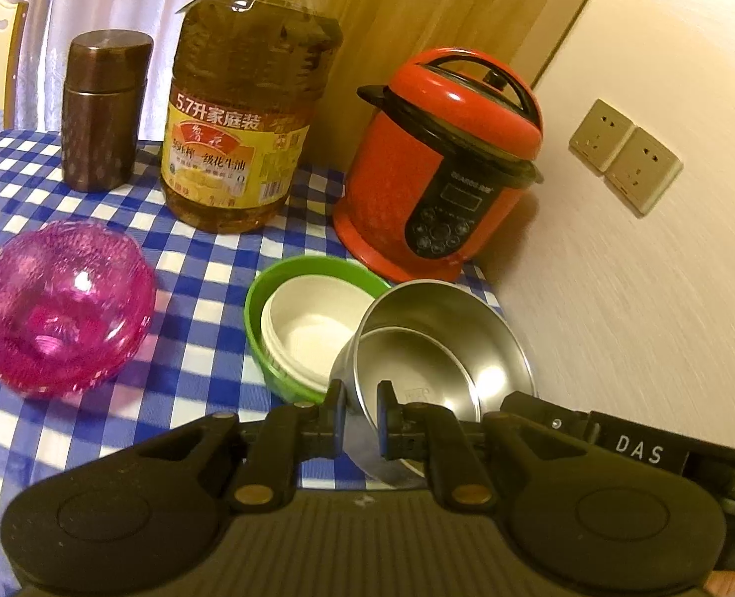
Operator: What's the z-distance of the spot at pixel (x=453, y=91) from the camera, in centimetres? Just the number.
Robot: 33.1
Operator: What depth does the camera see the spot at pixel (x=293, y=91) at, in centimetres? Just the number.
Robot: 31.3
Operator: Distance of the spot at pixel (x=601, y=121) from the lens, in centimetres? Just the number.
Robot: 38.3
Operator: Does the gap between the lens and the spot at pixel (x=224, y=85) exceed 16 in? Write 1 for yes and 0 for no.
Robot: 0
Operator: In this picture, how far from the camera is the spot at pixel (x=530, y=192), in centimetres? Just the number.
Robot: 51.2
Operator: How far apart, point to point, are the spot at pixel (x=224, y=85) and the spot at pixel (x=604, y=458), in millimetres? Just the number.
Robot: 364
